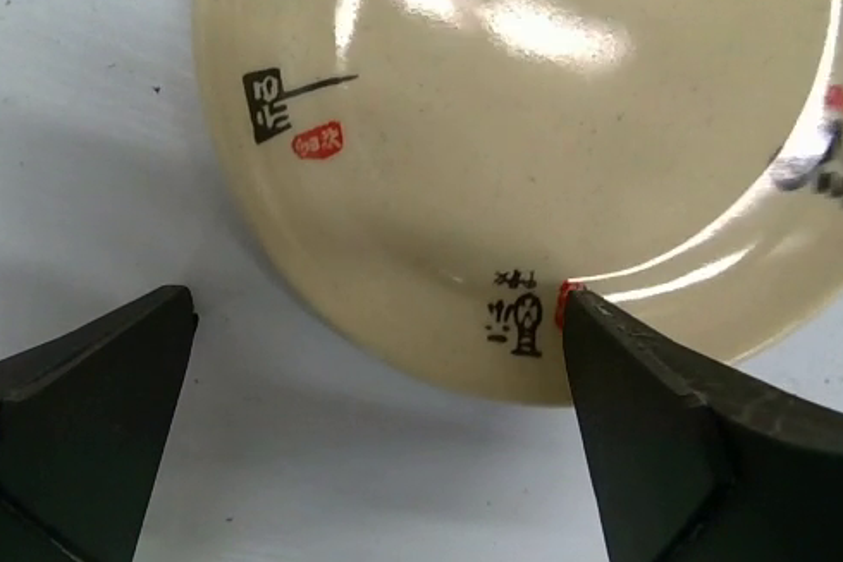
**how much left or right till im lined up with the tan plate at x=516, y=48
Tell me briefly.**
Looks like 3.0 centimetres right.

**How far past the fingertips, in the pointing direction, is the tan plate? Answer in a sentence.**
The tan plate is 3.6 centimetres ahead.

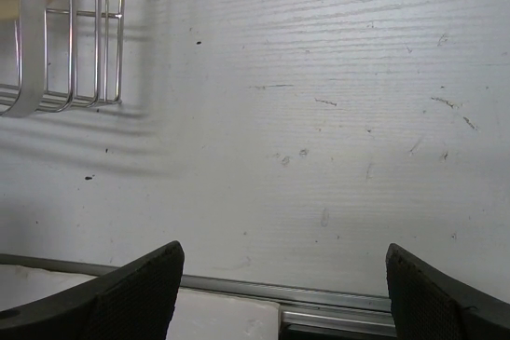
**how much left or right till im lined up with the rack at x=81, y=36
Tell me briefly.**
Looks like 17.9 centimetres left.

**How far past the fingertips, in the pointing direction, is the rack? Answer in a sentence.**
The rack is 22.4 centimetres ahead.

